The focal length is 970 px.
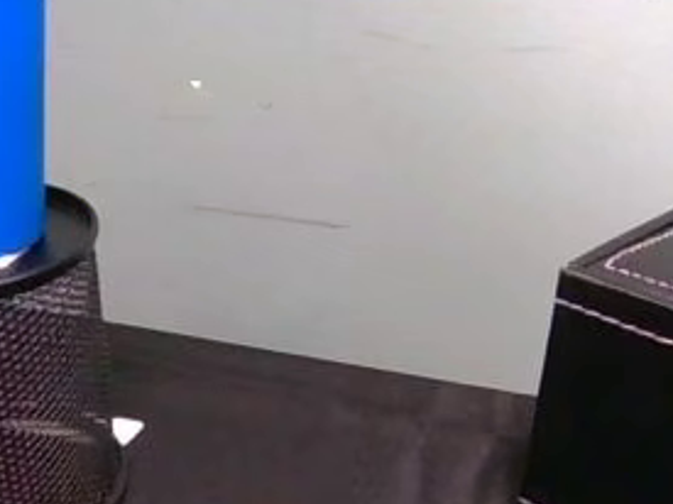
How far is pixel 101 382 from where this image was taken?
0.302m

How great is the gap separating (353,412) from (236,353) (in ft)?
0.223

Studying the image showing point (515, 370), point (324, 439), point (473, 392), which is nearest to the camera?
point (324, 439)

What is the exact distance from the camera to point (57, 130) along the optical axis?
0.728m

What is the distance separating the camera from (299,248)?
707 mm

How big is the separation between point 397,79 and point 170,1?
0.164 metres

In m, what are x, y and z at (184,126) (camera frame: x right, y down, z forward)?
(-0.109, -0.089, 0.695)

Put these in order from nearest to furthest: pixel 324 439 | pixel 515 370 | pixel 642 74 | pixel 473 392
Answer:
pixel 324 439
pixel 473 392
pixel 642 74
pixel 515 370

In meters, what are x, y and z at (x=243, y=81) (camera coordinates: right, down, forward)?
(-0.064, -0.115, 0.670)

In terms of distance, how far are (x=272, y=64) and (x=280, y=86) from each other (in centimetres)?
1.5

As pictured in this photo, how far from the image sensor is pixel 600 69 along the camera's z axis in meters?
0.600

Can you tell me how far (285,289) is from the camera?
0.725 metres

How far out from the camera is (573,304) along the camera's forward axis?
0.919 ft

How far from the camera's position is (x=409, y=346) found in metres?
0.713

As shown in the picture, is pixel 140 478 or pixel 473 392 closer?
pixel 140 478

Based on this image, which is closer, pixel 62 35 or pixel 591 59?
pixel 591 59

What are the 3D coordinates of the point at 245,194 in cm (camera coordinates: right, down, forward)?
(-6.6, -4.0, 70.2)

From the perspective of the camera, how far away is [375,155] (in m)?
0.663

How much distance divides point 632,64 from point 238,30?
0.250 meters

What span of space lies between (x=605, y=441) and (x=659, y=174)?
1.187 ft

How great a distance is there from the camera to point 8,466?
274 mm

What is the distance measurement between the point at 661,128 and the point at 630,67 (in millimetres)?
42
